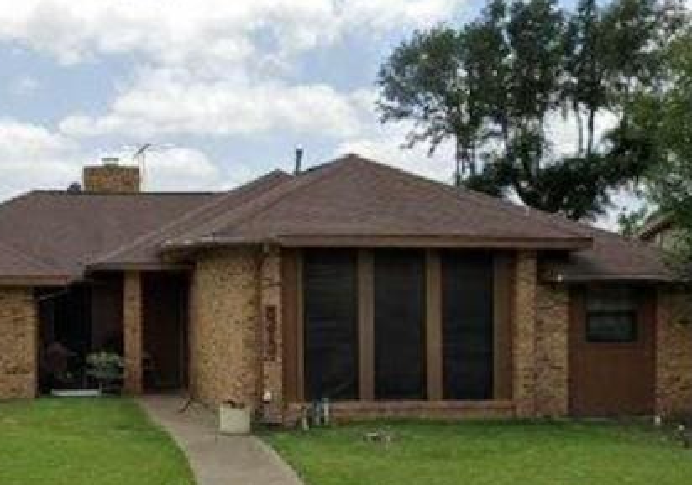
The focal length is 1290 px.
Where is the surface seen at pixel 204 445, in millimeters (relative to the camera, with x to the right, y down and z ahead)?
(-1788, 2559, 16185)

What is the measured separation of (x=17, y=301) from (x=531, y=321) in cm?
934

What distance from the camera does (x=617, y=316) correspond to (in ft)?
68.4

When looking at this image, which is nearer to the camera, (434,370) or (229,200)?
(434,370)

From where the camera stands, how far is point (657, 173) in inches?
779

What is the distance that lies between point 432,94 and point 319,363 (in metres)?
33.4

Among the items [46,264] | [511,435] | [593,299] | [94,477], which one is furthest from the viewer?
[46,264]

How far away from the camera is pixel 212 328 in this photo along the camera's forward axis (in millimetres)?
21389

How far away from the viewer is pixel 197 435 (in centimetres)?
1728

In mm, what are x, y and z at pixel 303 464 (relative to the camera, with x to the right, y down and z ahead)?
(-478, 2474, 14332)

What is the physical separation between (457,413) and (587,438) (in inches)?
106

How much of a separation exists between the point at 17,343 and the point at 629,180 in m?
29.5

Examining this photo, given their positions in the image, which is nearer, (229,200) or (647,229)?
(229,200)

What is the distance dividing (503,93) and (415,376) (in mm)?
31839

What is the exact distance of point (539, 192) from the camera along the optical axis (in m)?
49.4

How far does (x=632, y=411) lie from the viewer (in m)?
20.8

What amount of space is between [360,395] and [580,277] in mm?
3899

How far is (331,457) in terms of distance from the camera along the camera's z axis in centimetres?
1492

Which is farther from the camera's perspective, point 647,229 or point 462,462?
point 647,229

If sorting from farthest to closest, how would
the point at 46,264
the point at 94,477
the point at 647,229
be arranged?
the point at 647,229, the point at 46,264, the point at 94,477

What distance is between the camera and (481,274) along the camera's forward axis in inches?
777

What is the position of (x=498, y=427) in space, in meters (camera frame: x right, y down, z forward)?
(2.20, 2.67, 18.56)

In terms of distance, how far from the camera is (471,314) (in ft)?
64.4
